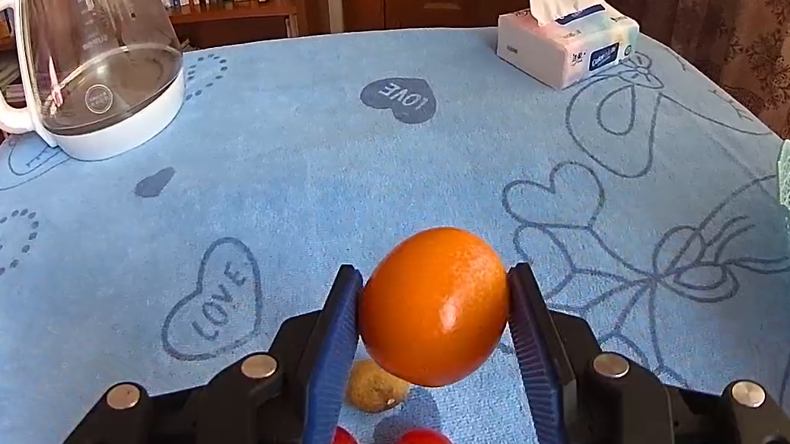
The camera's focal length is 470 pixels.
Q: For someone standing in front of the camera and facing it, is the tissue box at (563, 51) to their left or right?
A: left
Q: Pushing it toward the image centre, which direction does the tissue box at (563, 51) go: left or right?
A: left
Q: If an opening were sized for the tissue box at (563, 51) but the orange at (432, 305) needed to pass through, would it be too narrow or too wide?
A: too wide
